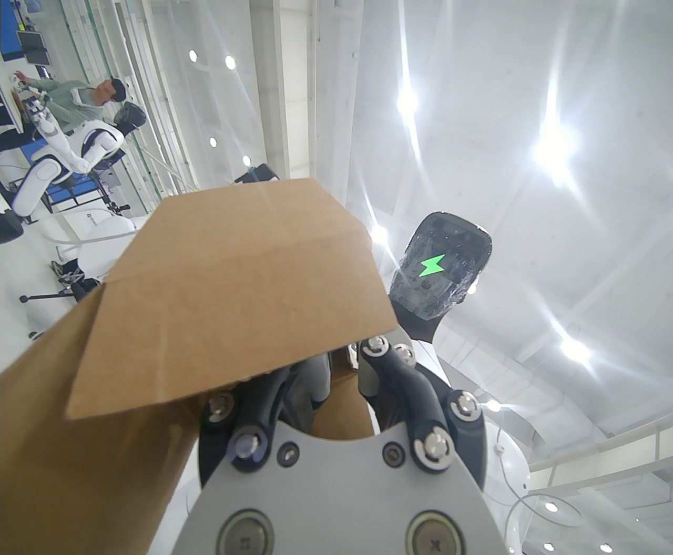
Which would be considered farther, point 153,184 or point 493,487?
point 153,184

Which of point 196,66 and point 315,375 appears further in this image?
point 196,66

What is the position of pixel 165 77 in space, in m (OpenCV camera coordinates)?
(-3.696, -4.148, 4.853)

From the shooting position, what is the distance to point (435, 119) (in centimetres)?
382.7

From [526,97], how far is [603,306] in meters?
2.971

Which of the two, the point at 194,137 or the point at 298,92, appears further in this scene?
the point at 194,137

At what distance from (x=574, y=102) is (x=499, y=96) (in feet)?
2.924

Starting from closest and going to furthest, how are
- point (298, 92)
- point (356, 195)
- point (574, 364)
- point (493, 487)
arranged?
point (493, 487) → point (574, 364) → point (298, 92) → point (356, 195)

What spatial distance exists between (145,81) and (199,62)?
45.14 inches

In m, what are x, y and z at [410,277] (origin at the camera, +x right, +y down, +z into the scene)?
(0.134, 0.000, 0.496)

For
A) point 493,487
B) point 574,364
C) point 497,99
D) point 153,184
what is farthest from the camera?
point 153,184

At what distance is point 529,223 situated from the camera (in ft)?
11.780

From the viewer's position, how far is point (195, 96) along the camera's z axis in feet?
17.356

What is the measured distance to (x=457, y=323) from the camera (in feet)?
17.382

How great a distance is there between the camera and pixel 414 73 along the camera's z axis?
3663 mm

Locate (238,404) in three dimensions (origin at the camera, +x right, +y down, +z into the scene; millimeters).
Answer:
(-31, 37, 72)

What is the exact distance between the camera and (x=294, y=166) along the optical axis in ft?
18.151

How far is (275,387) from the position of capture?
0.248 feet

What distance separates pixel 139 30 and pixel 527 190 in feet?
23.849

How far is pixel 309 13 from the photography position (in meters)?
3.828

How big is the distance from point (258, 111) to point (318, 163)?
1.578 metres

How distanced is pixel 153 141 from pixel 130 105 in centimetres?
503.4

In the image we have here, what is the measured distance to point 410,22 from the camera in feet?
10.770
